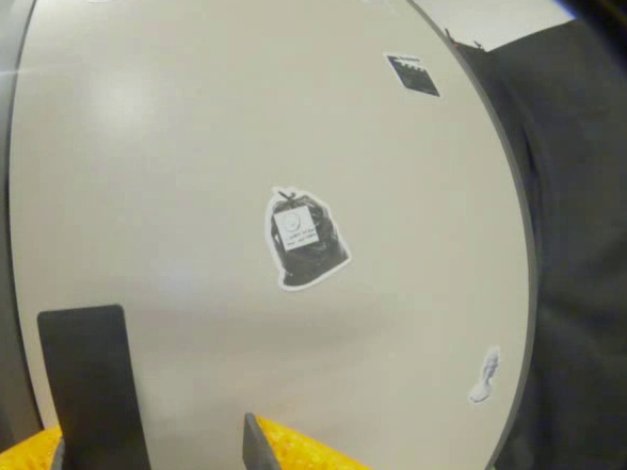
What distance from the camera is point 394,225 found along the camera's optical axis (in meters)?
0.19

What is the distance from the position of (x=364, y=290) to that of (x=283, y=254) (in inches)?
1.85

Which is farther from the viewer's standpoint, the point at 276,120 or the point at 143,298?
the point at 276,120

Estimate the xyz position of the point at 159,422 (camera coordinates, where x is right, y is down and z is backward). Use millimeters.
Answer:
(-59, 91, -117)

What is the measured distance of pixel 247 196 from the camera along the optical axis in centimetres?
15.4

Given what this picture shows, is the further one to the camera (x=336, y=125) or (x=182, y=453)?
(x=336, y=125)

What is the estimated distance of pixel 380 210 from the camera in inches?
7.30

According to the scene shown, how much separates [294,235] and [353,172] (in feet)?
0.18

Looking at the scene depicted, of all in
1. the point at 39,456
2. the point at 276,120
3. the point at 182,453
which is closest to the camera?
the point at 39,456

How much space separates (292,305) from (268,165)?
7.4 centimetres

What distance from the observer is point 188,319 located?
131 mm

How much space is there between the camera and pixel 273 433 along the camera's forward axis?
118mm

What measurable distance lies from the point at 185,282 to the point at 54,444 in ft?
0.31

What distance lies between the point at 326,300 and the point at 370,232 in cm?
4.6

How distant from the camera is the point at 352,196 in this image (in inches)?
7.05

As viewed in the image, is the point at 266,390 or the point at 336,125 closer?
the point at 266,390

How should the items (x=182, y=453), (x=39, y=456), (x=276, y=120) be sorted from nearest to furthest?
1. (x=39, y=456)
2. (x=182, y=453)
3. (x=276, y=120)

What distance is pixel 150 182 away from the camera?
5.35 inches

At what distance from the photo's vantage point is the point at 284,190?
162mm

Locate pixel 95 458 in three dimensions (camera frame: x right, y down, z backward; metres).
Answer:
(-0.073, 0.096, -0.084)

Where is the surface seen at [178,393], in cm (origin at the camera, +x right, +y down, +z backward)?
(-5.2, 7.6, -12.3)

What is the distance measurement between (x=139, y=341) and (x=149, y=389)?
0.03 meters

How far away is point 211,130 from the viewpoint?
0.15 metres
